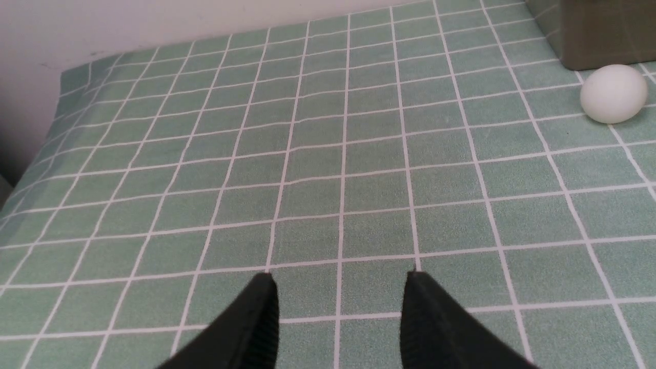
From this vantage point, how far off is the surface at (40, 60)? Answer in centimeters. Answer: Depth: 58.7 cm.
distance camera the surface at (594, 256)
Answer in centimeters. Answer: Looks like 25.4 cm.
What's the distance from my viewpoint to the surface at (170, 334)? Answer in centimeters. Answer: The depth is 26.9 cm.
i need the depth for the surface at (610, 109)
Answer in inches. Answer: Approximately 12.4 in.
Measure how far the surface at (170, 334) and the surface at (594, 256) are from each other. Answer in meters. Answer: 0.241 m or so.
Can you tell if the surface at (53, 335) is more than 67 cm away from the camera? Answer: No.
